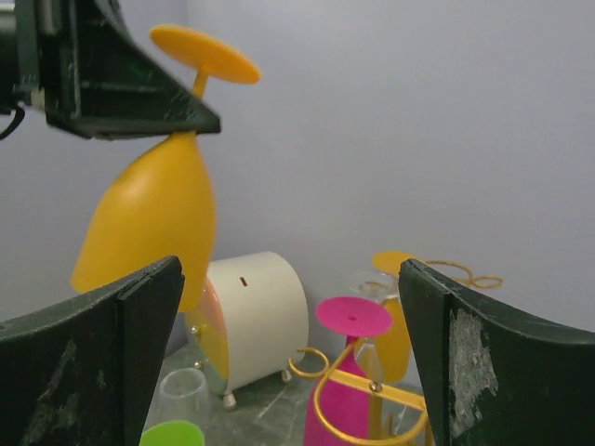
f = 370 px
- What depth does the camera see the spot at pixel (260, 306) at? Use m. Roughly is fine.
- roughly 0.64 metres
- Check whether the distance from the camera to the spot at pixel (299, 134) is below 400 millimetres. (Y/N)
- N
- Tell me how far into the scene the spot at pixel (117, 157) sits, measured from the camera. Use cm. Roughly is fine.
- roughly 69 centimetres
